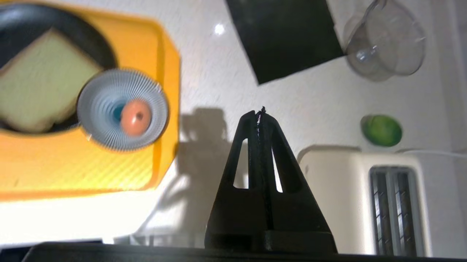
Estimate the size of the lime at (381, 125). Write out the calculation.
True size ≈ 6.5 cm
Endpoints: (379, 145), (383, 114)
Size in pixels = sqrt((383 - 379)^2 + (145 - 114)^2) = 31 px
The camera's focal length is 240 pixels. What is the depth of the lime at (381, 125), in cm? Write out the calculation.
Depth = focal length * true size / size in pixels = 240 * 6.5 / 31 = 50.3 cm
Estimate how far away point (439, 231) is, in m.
0.478
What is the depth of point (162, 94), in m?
0.341
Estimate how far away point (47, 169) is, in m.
0.334
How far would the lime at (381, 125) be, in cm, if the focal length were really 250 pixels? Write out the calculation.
Depth = focal length * true size / size in pixels = 250 * 6.5 / 31 = 52.4 cm
